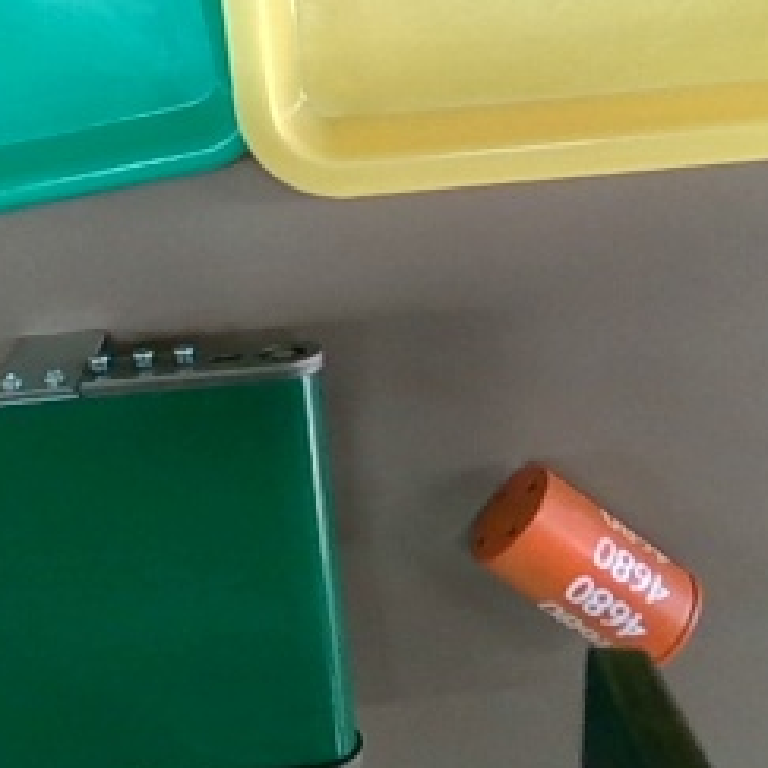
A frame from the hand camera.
Q: How much does the orange cylinder at <545, 535> measure along its longest side (millimetres)?
A: 89
Q: Can the hand, opened 70 mm, get around the orange cylinder at <545, 535>?
A: yes
Q: Please report the distance between the lens and the yellow tray. (in millimetres)
A: 448
